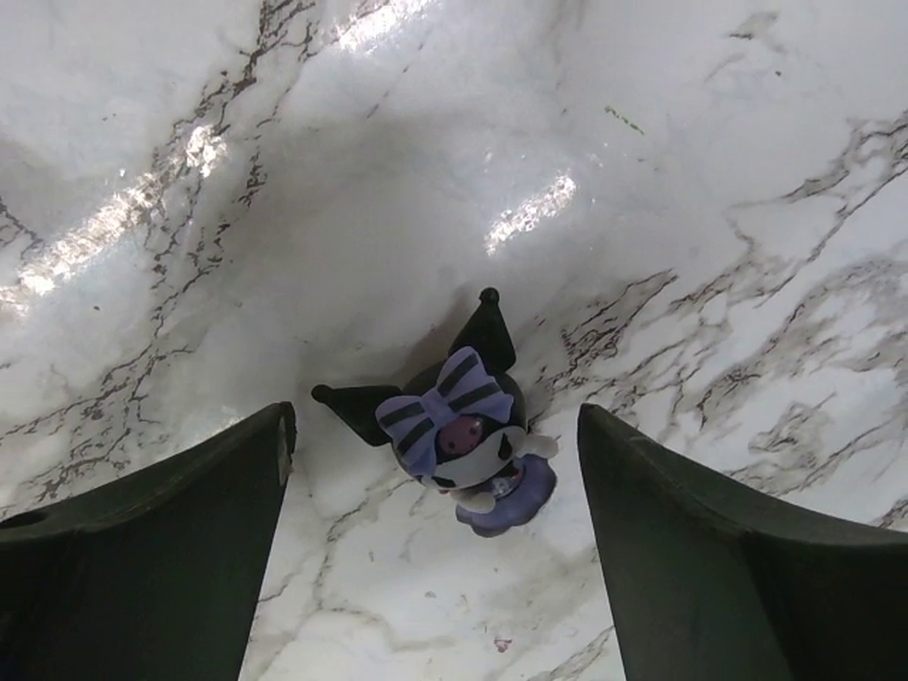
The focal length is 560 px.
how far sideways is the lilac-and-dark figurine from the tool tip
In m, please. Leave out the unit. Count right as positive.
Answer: +0.006
